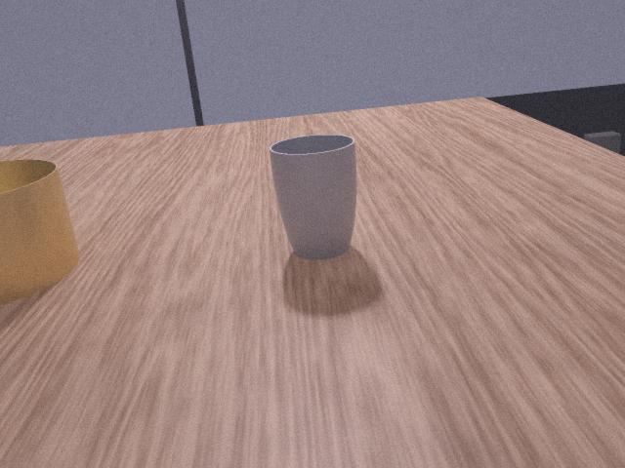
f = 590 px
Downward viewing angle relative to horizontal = 21 degrees
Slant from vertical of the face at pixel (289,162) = 0 degrees
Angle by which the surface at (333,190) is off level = 87 degrees
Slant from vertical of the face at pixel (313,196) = 3 degrees
